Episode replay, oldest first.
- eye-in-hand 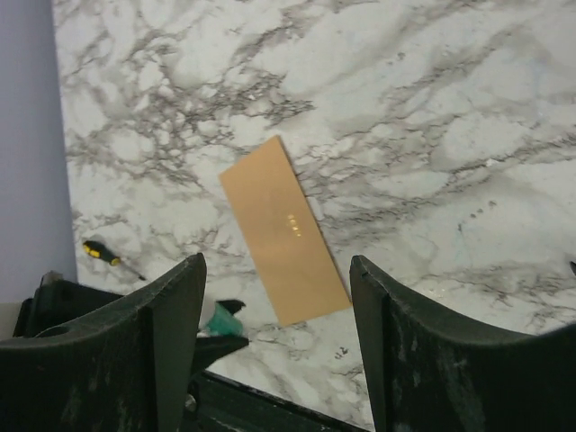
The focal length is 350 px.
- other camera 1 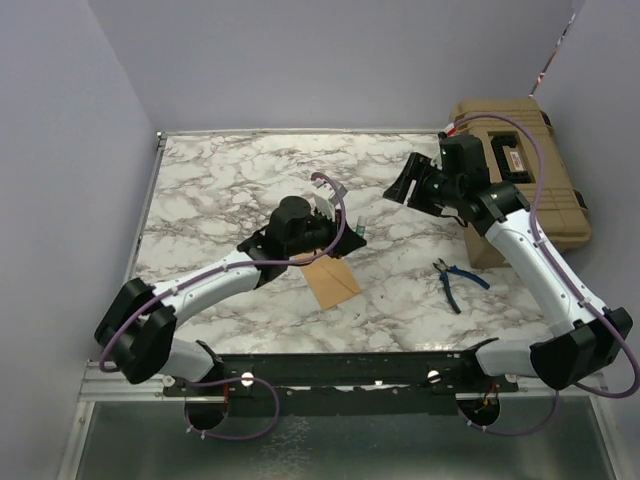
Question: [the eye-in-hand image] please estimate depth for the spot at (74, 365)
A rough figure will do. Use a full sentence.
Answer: The z-distance from the camera to the spot at (74, 365) is 6 centimetres.

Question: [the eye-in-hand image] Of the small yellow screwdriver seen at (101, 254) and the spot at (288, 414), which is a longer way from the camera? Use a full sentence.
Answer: Depth comparison of the small yellow screwdriver seen at (101, 254) and the spot at (288, 414): the farther is the small yellow screwdriver seen at (101, 254).

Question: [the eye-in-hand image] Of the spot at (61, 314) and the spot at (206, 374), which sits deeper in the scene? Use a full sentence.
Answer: Comparing how far the spot at (61, 314) and the spot at (206, 374) are from the camera, the farther is the spot at (206, 374).

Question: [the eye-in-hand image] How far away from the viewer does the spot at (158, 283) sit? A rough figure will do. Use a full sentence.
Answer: The spot at (158, 283) appears at a camera distance of 11 centimetres.

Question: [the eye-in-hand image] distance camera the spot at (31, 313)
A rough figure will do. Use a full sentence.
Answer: The range from the camera to the spot at (31, 313) is 20 centimetres.

